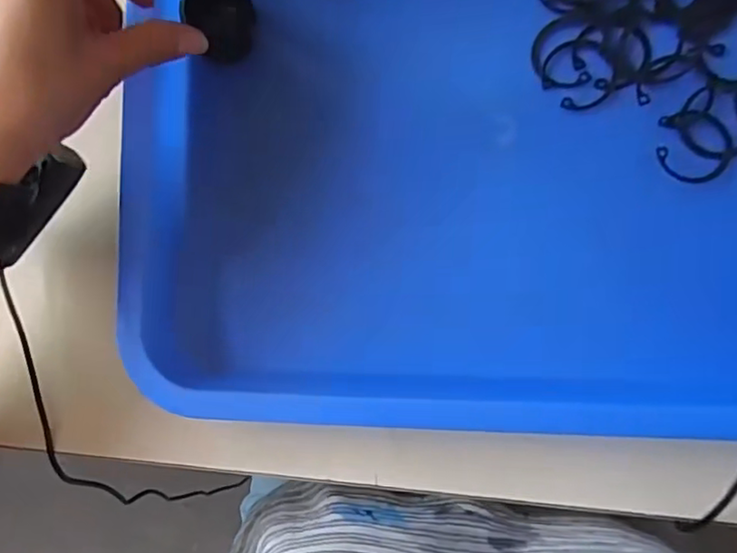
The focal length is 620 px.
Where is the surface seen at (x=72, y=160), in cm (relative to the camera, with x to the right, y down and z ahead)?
(-15.4, -6.0, 30.6)

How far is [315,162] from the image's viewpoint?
1.170 feet

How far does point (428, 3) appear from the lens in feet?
1.187

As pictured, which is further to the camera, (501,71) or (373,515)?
(501,71)

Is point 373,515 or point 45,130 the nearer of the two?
point 45,130

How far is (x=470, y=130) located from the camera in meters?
0.355

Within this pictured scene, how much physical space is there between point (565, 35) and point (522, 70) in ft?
0.083

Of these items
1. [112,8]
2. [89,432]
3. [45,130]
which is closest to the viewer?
[45,130]

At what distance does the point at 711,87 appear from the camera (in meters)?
0.350

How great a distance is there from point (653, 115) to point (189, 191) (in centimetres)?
23.5

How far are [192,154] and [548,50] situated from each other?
0.625 ft

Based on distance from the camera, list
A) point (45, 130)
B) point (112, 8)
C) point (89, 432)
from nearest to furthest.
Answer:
point (45, 130) → point (112, 8) → point (89, 432)

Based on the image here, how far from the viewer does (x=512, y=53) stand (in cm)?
35.4

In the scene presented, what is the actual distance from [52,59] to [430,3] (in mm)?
205

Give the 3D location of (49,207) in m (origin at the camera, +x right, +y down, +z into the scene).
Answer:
(-0.167, -0.037, 0.305)

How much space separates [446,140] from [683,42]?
0.118 metres

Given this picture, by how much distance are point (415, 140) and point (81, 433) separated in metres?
0.253

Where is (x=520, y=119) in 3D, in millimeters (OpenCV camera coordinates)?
(74, -80, 351)

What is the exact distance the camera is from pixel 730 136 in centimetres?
34.5

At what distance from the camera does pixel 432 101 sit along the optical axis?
1.177ft

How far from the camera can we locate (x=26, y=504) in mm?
997

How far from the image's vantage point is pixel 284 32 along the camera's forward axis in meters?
0.352
